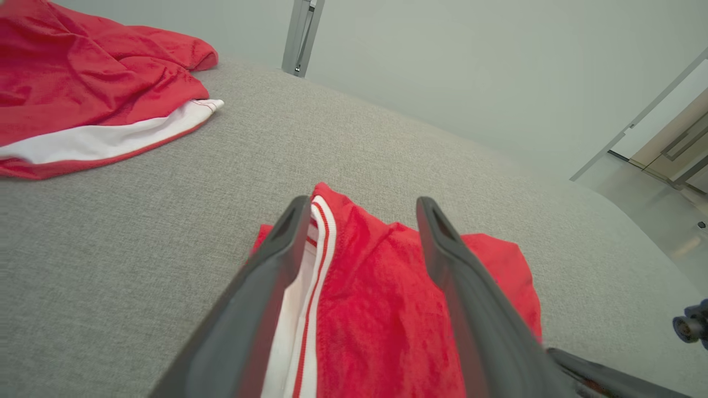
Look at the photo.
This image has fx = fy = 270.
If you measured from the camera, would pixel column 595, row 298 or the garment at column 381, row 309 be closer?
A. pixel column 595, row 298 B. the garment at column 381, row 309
B
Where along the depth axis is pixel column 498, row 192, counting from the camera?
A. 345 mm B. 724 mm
A
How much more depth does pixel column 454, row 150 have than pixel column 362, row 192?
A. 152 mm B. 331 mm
A
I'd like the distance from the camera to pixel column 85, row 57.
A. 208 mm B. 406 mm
A
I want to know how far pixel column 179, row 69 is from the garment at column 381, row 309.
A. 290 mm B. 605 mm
A
